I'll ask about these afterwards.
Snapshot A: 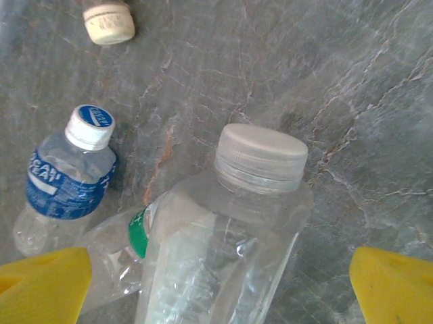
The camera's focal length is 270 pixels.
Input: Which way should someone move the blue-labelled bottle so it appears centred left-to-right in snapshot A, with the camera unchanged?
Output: right
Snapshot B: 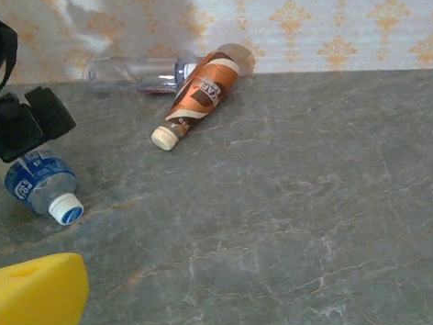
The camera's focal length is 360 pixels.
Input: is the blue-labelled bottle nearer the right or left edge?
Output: left
